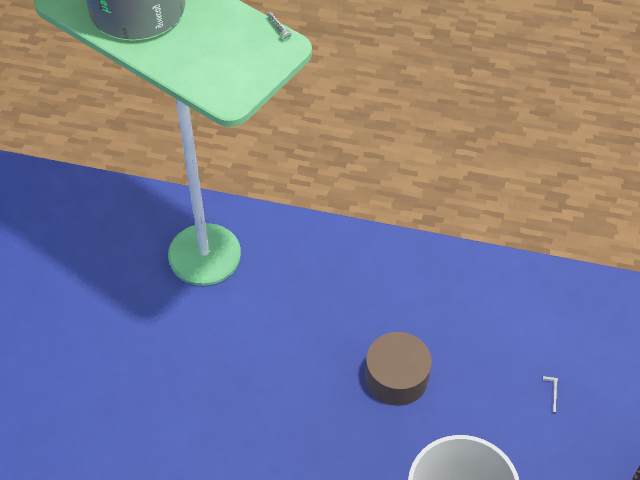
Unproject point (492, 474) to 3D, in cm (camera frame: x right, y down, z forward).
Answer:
(12.6, 17.1, 82.5)

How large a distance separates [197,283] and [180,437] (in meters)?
0.143

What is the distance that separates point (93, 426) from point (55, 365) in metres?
0.067

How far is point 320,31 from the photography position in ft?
6.925

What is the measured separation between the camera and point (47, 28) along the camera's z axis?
2.114 meters

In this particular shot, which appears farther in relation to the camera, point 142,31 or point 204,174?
point 204,174

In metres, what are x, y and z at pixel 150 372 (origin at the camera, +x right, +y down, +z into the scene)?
(-0.141, 0.110, 0.939)

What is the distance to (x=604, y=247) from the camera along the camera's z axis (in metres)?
1.831

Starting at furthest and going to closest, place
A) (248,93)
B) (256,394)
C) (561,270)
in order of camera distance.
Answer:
(561,270), (256,394), (248,93)

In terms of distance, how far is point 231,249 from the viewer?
1.000m

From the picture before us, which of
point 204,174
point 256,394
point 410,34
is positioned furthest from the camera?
point 410,34

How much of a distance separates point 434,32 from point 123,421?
1.362 m

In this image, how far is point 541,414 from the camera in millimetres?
917

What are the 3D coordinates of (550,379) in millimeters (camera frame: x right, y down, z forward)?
(190, 115, 932)

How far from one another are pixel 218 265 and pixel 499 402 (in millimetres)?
269

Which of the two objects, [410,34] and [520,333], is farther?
[410,34]

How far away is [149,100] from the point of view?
201.2 centimetres

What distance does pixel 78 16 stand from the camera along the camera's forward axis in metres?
0.775

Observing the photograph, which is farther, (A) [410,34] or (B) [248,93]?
(A) [410,34]

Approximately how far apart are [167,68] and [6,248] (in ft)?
1.118

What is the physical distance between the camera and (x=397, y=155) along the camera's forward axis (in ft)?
6.366

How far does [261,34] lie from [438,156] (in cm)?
119.9

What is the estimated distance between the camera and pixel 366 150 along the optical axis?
6.386 feet
